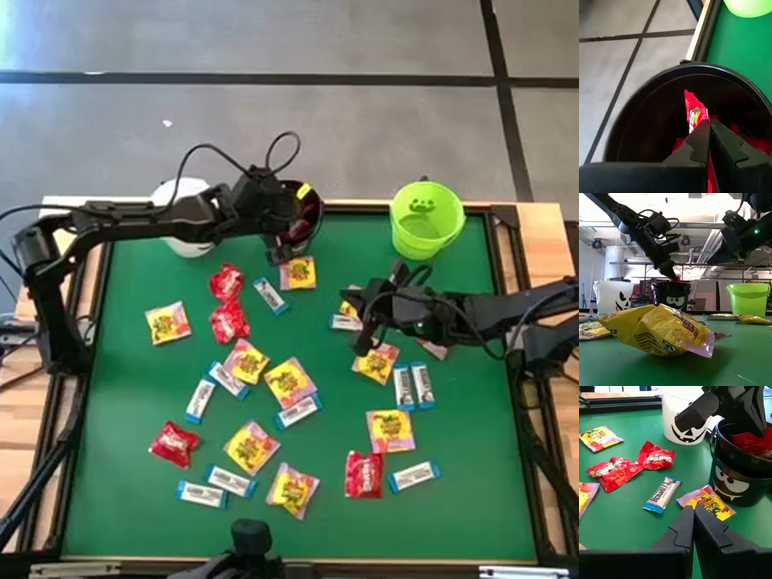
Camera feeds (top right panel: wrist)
Straight-line distance, the black bucket at 656,91 to the red candy packet at 694,113? Tell me briefly.
About 0.06 meters.
whether the black bucket at 656,91 is farther from the viewer than the red candy packet at 694,113
(Y/N)
Y
Give me the depth of the point at 600,28. Tell me briefly.
Close to 2.53 meters.
